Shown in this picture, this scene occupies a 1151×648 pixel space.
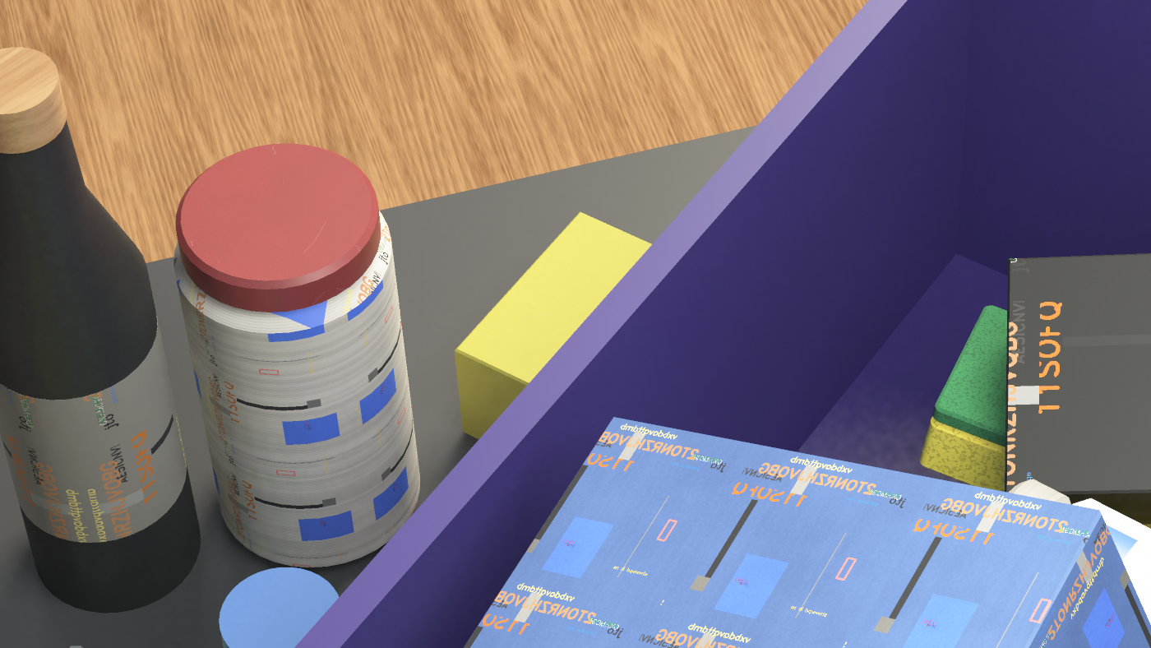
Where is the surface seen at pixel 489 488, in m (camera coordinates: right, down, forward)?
(-0.026, 0.049, 0.997)

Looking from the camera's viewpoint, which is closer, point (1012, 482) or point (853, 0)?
point (1012, 482)

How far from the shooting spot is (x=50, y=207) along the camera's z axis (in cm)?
105.1

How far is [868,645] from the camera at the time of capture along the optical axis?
34.94 inches

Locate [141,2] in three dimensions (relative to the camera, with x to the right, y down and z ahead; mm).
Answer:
(-299, -221, 2295)

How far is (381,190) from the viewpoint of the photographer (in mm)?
2163

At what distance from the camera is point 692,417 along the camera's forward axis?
111.2cm

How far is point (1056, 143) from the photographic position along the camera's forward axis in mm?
1202

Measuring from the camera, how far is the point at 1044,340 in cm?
105.6

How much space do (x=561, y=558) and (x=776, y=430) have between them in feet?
0.80

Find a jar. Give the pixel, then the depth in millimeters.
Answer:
(298,354), 1099 millimeters

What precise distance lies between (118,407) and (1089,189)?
1.184 feet

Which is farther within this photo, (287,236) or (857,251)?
(857,251)

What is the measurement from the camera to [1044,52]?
1175 mm

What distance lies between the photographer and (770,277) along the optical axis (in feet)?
3.68

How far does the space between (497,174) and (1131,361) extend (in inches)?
45.24

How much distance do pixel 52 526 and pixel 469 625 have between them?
195 mm

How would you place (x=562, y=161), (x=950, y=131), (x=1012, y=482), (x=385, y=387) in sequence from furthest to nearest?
1. (x=562, y=161)
2. (x=950, y=131)
3. (x=385, y=387)
4. (x=1012, y=482)
